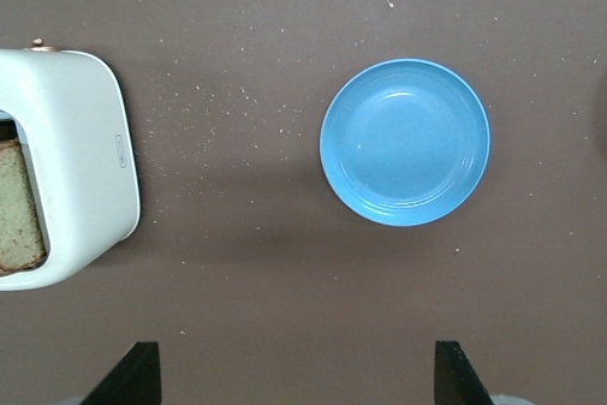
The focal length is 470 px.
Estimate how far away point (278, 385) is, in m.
0.641
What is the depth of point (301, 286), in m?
0.609
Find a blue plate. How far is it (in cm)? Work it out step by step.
Position in the image: (405, 132)
Edges: (344, 203), (464, 83)
Span in pixels = √((464 − 344)² + (203 − 83)²) = 170 px
Physical span ≈ 19.6 cm
Distance = focal length × physical span ÷ span in pixels = 470 × 19.6 ÷ 170 = 54.2 cm
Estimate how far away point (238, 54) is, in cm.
54.5
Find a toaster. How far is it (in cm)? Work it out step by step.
Position in the image: (53, 100)
Edges: (19, 50), (59, 280)
Span in pixels = √((59 − 19)² + (280 − 50)²) = 233 px
Physical span ≈ 21.3 cm
Distance = focal length × physical span ÷ span in pixels = 470 × 21.3 ÷ 233 = 43.0 cm
